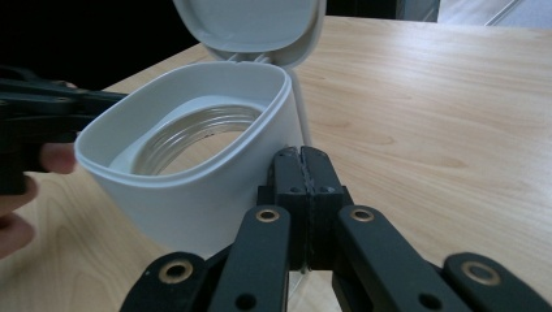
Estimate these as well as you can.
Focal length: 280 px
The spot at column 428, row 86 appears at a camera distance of 26.6 cm.
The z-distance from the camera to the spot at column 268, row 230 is 6.6 cm.
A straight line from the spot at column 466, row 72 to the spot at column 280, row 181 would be 27.5 cm long.
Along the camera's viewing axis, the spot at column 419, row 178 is 18.7 cm out.
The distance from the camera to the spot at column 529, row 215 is 15.4 cm.
